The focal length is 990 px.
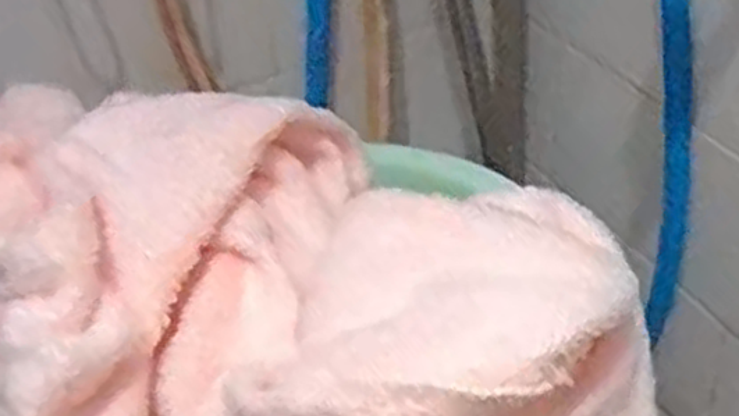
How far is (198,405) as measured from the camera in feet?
1.480

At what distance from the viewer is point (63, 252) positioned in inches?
17.33

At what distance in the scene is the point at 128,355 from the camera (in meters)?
0.442

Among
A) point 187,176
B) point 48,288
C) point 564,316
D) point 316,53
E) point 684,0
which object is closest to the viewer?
point 564,316

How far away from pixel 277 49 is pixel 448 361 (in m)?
0.464

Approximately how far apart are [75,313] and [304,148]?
0.175 metres

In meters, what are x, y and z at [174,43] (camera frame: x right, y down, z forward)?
(-0.148, -0.124, 0.771)

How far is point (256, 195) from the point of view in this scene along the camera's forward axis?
519 mm

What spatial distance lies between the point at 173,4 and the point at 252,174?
27.6 centimetres

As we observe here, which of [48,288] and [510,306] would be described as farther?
[48,288]

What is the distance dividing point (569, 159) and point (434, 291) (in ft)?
1.471

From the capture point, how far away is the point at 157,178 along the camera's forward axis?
49.5 cm

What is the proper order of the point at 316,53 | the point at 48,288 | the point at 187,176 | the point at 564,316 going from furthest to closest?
the point at 316,53, the point at 187,176, the point at 48,288, the point at 564,316

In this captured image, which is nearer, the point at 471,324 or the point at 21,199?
the point at 471,324

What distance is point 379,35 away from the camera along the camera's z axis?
79.9 centimetres

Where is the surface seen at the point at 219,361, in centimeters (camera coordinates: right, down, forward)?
(-6.9, 7.1, 45.7)

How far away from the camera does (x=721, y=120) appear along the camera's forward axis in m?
0.640

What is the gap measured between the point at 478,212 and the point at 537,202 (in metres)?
0.067

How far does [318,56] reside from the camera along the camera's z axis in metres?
0.807

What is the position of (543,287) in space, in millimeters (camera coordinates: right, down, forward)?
(70, 32, 392)

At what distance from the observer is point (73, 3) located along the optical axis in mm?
729

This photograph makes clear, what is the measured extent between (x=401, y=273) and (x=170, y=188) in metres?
0.137

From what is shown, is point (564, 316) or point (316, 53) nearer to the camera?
point (564, 316)
